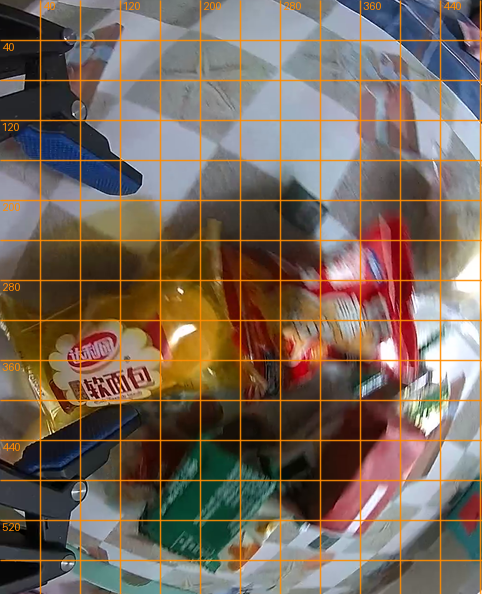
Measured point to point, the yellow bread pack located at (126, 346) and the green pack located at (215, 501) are 7.8 centimetres apart.
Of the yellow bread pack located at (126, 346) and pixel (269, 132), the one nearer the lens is the yellow bread pack located at (126, 346).
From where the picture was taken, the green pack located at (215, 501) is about 10.2 centimetres away.
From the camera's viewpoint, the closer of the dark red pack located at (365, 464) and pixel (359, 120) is the dark red pack located at (365, 464).
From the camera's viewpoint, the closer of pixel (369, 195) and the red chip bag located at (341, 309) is the red chip bag located at (341, 309).
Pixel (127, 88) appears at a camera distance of 11.5 centimetres.
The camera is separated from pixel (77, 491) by 6.1 centimetres.
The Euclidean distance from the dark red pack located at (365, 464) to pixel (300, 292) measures 7.5 centimetres.
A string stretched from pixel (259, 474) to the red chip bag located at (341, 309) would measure 7.4 centimetres.
